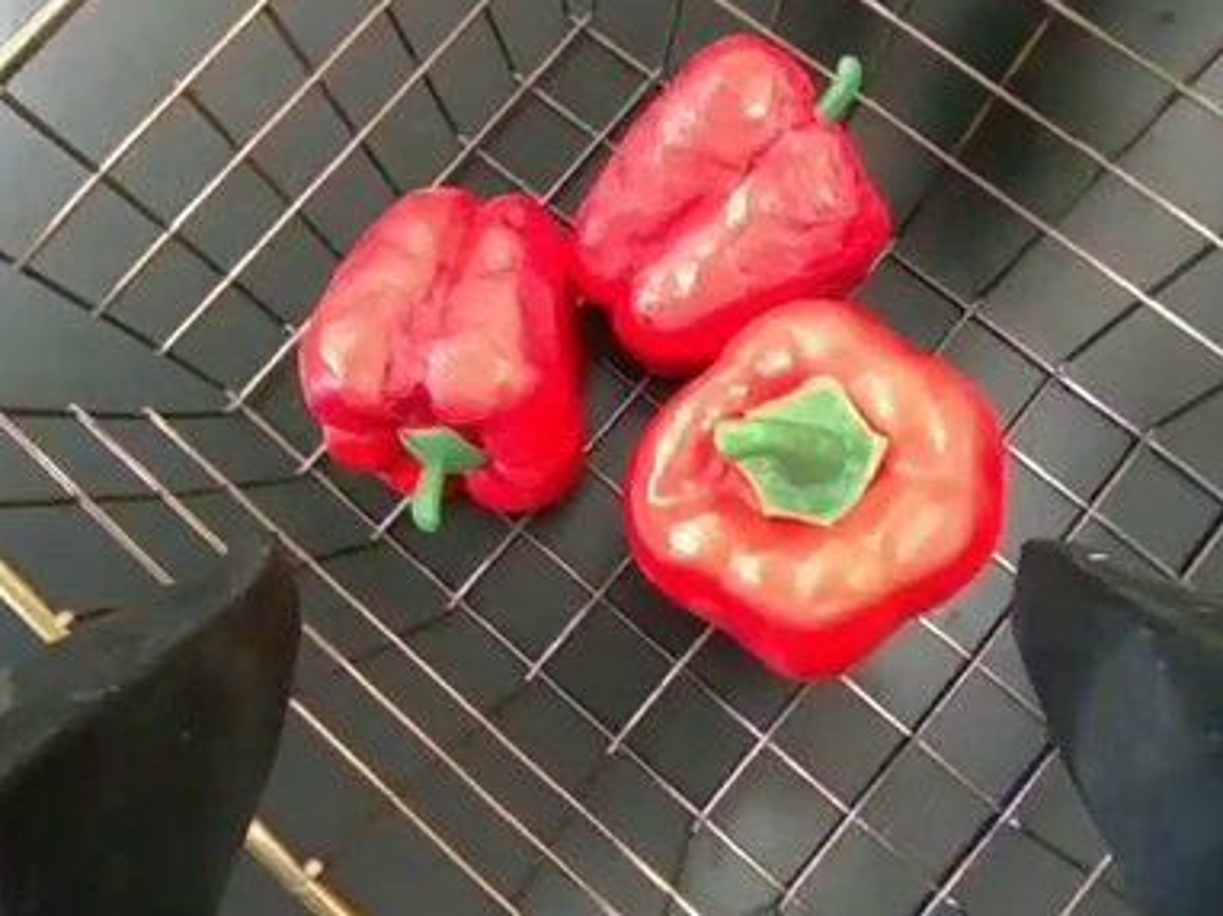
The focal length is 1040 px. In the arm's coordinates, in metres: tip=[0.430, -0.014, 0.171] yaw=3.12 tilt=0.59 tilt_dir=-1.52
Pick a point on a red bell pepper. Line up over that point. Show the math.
Red bell pepper: at (734, 212)
Spot straight below the gripper: (642, 627)
Error right in the picture: about 0.022 m
Error up in the picture: about 0.089 m
Picture right, in the arm's axes = (cos(yaw), sin(yaw)) = (cos(3.12), sin(3.12)) = (-1.000, 0.022)
Picture up, in the arm's axes = (-sin(yaw), cos(yaw)) = (-0.022, -1.000)
Move = error right * picture right + error up * picture up = 0.022 * (-1.000, 0.022) + 0.089 * (-0.022, -1.000) = (-0.024, -0.089) m
Goal = tip + move = (0.430, -0.014) + (-0.024, -0.089) = (0.406, -0.103) m
Length of the move = sqrt((-0.024)^2 + (-0.089)^2) = 0.092 m
Already lined up (within 0.02 m)? 0.092 >= 0.02, so no
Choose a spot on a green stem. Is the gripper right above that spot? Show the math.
Green stem: at (850, 75)
Spot straight below the gripper: (642, 627)
Error right in the picture: about 0.052 m
Error up in the picture: about 0.128 m
Picture right, in the arm's axes = (cos(yaw), sin(yaw)) = (cos(3.12), sin(3.12)) = (-1.000, 0.022)
Picture up, in the arm's axes = (-sin(yaw), cos(yaw)) = (-0.022, -1.000)
Move = error right * picture right + error up * picture up = 0.052 * (-1.000, 0.022) + 0.128 * (-0.022, -1.000) = (-0.055, -0.127) m
Goal = tip + move = (0.430, -0.014) + (-0.055, -0.127) = (0.375, -0.141) m
Length of the move = sqrt((-0.055)^2 + (-0.127)^2) = 0.138 m
Lined up (within 0.02 m)? 0.138 >= 0.02, so no
